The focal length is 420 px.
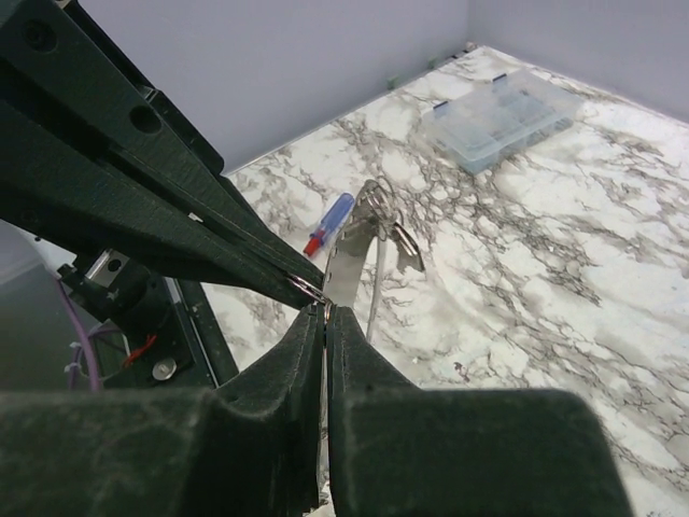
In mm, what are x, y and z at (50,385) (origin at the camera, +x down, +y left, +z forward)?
(160, 386, 540)

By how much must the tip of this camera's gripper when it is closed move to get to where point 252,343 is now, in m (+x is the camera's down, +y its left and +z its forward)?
(0.081, 0.112, 0.373)

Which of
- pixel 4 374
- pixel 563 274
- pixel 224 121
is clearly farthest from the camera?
pixel 224 121

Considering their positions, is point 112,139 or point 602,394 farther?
point 602,394

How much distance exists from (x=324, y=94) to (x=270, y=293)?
0.747 meters

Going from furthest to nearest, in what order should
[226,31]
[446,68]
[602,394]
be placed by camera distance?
[446,68], [226,31], [602,394]

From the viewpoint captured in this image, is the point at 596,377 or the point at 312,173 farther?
the point at 312,173

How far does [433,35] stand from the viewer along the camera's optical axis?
86.1 centimetres

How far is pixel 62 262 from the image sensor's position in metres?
0.439

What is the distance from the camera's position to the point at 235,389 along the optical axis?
0.078m

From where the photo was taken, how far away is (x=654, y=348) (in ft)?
1.377

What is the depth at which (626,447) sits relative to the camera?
371 mm

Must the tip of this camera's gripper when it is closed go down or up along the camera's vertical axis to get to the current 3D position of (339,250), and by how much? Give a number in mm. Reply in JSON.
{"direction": "up", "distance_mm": 24}

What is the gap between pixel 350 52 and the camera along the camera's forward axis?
79.3cm

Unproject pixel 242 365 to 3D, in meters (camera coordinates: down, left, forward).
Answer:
(0.125, 0.126, 0.505)

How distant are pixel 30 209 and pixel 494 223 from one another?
0.521 m

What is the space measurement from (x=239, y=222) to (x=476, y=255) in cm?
43.7

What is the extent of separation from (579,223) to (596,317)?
0.453 ft

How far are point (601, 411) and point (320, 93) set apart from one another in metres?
0.693

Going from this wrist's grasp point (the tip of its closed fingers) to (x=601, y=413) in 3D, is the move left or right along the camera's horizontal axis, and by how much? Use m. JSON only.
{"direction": "right", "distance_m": 0.245}

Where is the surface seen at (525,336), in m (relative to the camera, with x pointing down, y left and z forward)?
(0.081, -0.193, 0.455)

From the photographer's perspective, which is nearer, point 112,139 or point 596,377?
point 112,139

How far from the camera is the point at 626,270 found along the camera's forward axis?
47.9cm

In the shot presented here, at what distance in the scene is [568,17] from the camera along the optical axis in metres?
0.687

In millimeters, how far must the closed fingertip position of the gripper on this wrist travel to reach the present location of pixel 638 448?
373

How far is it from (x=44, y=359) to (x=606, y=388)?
2.252ft

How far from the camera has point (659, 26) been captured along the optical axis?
58.1 centimetres
